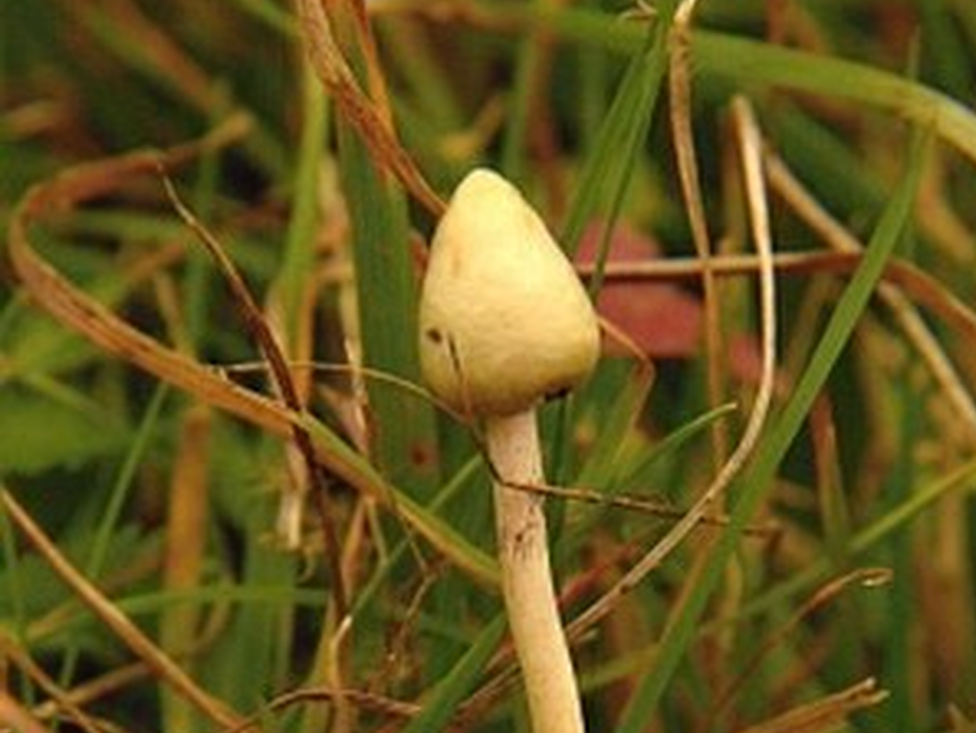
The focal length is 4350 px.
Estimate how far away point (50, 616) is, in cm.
31.1
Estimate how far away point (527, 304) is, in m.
0.247
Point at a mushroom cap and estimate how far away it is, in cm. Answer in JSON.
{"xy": [501, 307], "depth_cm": 24.7}
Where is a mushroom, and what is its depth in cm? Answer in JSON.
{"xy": [501, 386], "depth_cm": 24.9}
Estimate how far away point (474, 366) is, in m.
0.248
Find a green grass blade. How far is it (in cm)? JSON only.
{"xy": [757, 484], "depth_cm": 28.4}
